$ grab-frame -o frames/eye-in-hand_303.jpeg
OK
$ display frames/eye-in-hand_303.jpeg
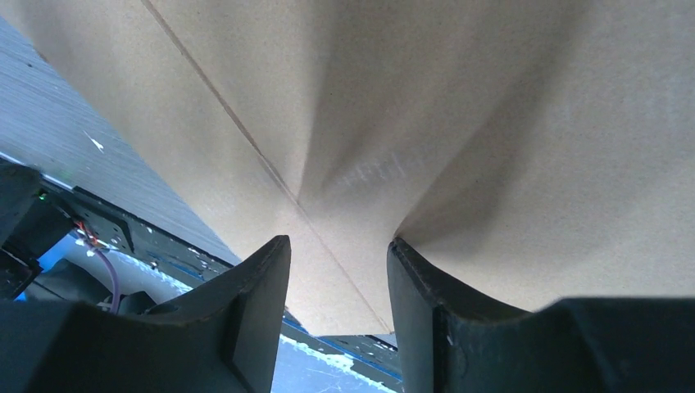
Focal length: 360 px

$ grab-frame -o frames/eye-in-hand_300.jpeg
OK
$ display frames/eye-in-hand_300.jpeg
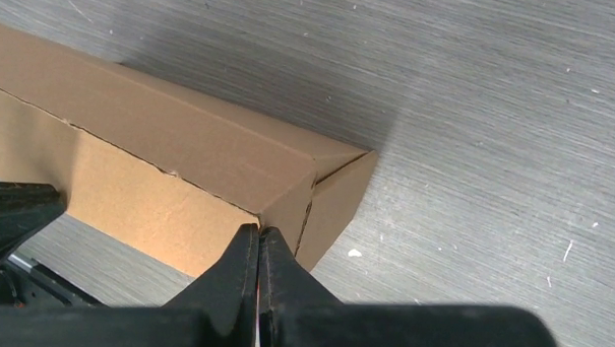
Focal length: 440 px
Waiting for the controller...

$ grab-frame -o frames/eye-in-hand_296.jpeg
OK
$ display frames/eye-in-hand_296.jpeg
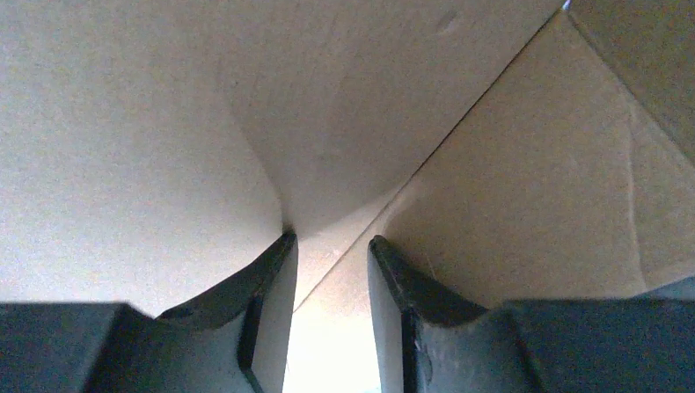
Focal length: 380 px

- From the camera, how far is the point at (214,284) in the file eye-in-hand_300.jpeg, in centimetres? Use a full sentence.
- Measured from the camera, the point at (214,284) in the file eye-in-hand_300.jpeg is 9.0 centimetres away.
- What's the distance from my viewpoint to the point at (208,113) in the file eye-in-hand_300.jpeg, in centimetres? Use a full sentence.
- The camera's distance to the point at (208,113) in the file eye-in-hand_300.jpeg comes out to 19.5 centimetres.
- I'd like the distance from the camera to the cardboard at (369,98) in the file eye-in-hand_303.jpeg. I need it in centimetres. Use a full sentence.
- The range from the camera to the cardboard at (369,98) in the file eye-in-hand_303.jpeg is 10.8 centimetres.
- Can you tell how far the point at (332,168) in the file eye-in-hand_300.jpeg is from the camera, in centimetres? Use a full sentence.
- The camera is separated from the point at (332,168) in the file eye-in-hand_300.jpeg by 21.9 centimetres.
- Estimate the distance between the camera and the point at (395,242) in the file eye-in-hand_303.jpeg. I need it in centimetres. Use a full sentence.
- The estimated depth of the point at (395,242) in the file eye-in-hand_303.jpeg from the camera is 13.5 centimetres.
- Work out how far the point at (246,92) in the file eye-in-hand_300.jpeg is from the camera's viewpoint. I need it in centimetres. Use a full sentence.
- Along the camera's viewing axis, the point at (246,92) in the file eye-in-hand_300.jpeg is 38.0 centimetres out.
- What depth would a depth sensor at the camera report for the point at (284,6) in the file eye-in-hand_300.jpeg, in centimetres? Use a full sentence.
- By my estimate, the point at (284,6) in the file eye-in-hand_300.jpeg is 35.8 centimetres from the camera.
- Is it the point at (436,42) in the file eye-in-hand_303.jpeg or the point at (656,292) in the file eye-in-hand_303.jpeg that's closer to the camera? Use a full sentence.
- Of the point at (436,42) in the file eye-in-hand_303.jpeg and the point at (656,292) in the file eye-in-hand_303.jpeg, the lower depth value goes to the point at (436,42) in the file eye-in-hand_303.jpeg.
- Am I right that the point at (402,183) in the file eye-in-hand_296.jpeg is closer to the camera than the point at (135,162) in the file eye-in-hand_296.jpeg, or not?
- No
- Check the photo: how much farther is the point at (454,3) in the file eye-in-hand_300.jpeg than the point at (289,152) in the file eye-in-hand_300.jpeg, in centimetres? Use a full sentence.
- The distance from the camera to the point at (454,3) in the file eye-in-hand_300.jpeg minus the distance to the point at (289,152) in the file eye-in-hand_300.jpeg comes out to 14.3 centimetres.
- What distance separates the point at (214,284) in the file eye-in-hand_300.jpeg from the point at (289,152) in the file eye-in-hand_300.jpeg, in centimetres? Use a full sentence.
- The point at (289,152) in the file eye-in-hand_300.jpeg lies at a distance from the point at (214,284) in the file eye-in-hand_300.jpeg of about 9.6 centimetres.
